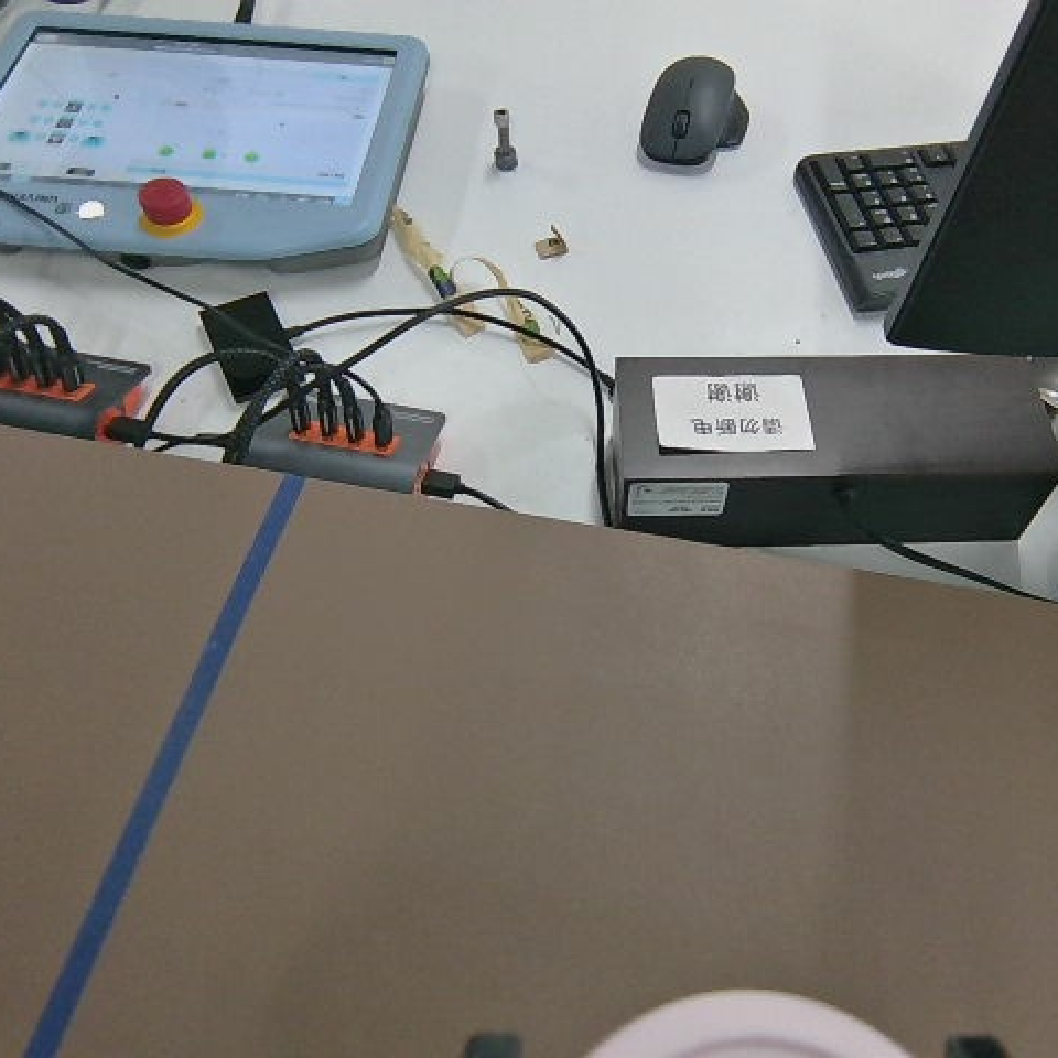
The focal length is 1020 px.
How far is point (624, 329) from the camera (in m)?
0.642
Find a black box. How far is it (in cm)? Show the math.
Location: (933, 446)
Edges: (613, 452), (1056, 449)
Size in pixels = √((1056 - 613)² + (452 - 449)²) = 443 px
Physical size ≈ 22.9 cm
Depth = focal length · physical size / size in pixels = 1020 · 22.9 / 443 = 52.7 cm
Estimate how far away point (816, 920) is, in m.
0.360
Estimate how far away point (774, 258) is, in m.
0.683
